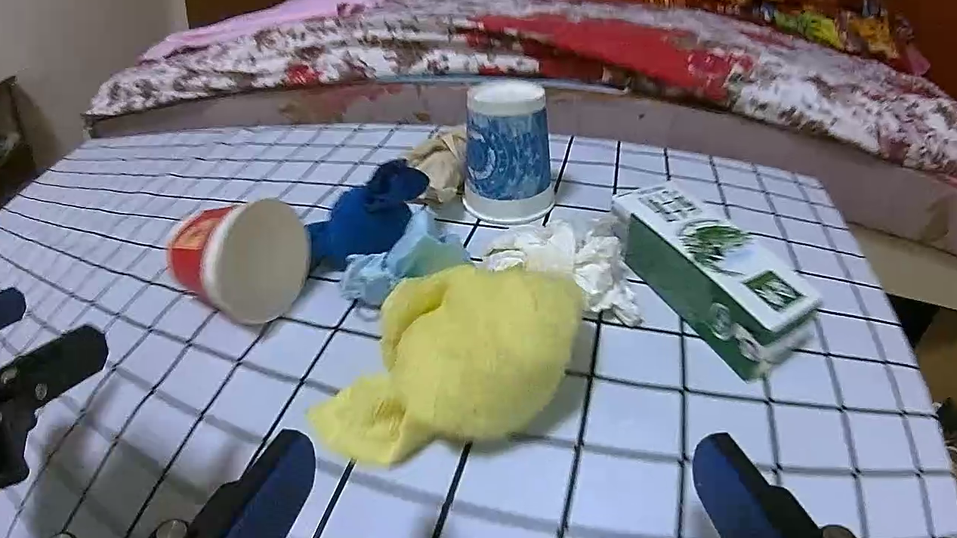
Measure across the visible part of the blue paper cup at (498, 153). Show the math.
Physical span ≈ 5.6 cm
Endpoints: (465, 155), (549, 151)
Span in the image = √((549 − 465)² + (155 − 151)²) = 84 px
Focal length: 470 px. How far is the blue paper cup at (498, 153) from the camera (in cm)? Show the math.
Depth = focal length × physical span ÷ span in the image = 470 × 5.6 ÷ 84 = 31.3 cm
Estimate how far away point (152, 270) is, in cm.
28.7
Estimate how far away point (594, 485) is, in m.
0.172
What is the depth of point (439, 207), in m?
0.332
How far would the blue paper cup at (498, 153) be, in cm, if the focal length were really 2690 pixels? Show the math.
Depth = focal length × physical span ÷ span in the image = 2690 × 5.6 ÷ 84 = 179.3 cm
